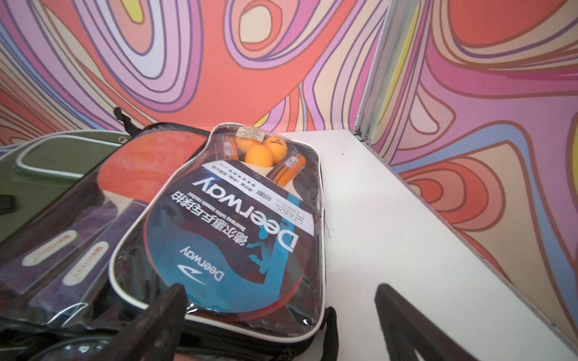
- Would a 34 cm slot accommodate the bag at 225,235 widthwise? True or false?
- true
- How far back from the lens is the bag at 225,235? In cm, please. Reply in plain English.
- That's 17.9 cm.
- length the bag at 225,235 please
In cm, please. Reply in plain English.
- Probably 26.1 cm.
